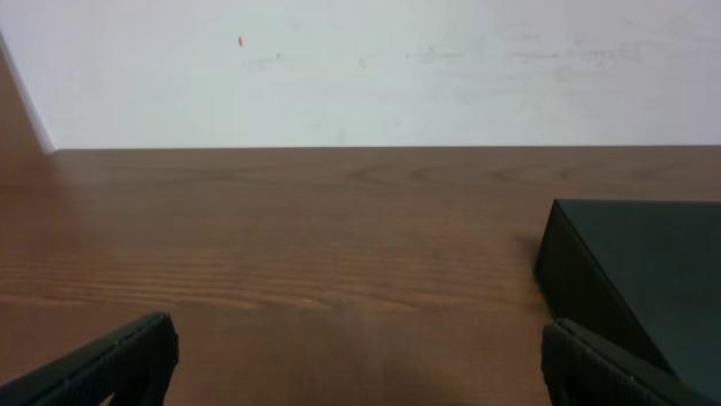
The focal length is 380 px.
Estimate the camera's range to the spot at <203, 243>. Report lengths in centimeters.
40.9 centimeters

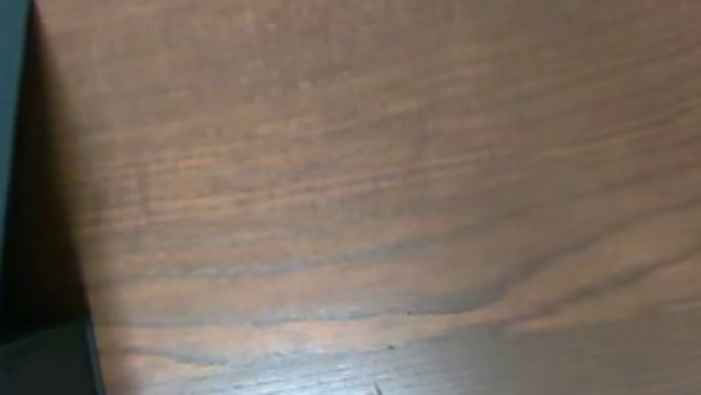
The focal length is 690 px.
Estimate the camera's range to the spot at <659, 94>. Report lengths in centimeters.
32.4 centimeters

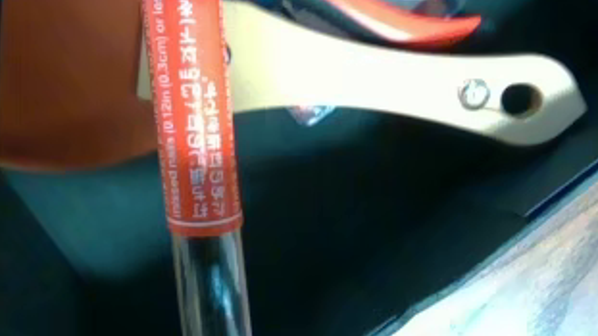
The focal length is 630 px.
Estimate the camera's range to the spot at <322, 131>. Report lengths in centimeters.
22.2 centimeters

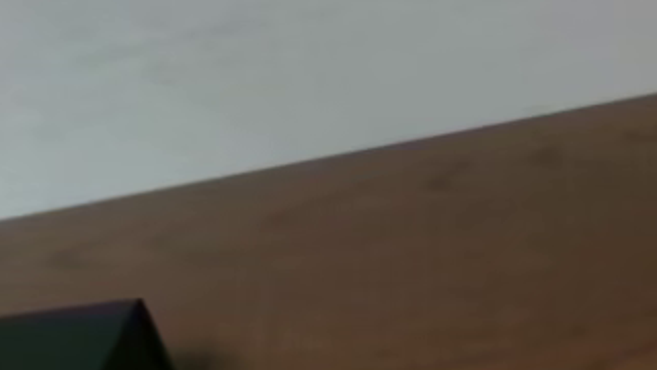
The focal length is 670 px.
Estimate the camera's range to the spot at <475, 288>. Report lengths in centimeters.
41.1 centimeters

